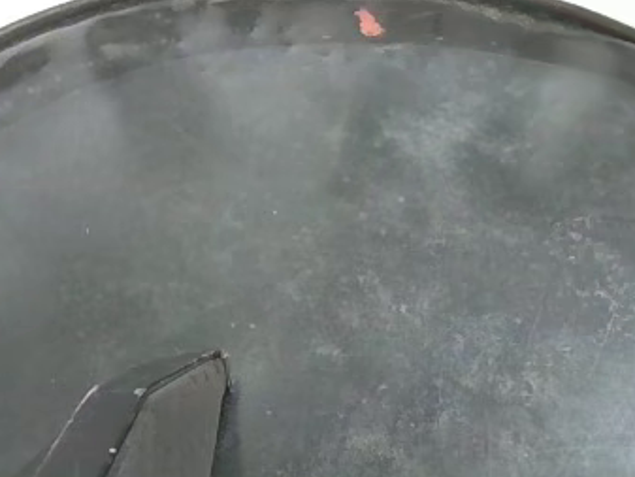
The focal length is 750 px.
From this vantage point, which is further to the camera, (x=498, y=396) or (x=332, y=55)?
(x=332, y=55)

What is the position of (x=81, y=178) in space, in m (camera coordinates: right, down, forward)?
(-0.042, -0.010, 0.141)

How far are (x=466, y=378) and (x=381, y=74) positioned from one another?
0.230 ft

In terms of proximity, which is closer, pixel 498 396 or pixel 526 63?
pixel 498 396

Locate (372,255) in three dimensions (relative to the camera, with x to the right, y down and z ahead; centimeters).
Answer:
(0.9, 0.3, 12.6)

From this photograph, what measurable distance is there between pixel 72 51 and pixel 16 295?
59 mm

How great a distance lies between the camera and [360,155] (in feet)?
0.461

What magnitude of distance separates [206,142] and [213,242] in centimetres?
2.4

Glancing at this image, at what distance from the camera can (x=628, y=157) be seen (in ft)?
0.439

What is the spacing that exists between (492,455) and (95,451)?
0.182 feet

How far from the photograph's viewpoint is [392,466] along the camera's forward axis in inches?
4.01

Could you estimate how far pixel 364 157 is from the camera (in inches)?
5.51

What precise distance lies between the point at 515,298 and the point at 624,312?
1.8cm

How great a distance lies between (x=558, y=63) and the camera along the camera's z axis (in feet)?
0.494

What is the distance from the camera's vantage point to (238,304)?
0.400 feet

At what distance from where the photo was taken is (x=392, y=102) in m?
0.148

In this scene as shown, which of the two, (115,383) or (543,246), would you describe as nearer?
(115,383)

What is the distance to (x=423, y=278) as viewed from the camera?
0.400 feet

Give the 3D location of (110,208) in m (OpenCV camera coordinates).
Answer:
(-0.036, -0.005, 0.136)

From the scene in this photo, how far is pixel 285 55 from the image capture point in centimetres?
15.9

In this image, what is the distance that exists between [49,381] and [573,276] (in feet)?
0.274
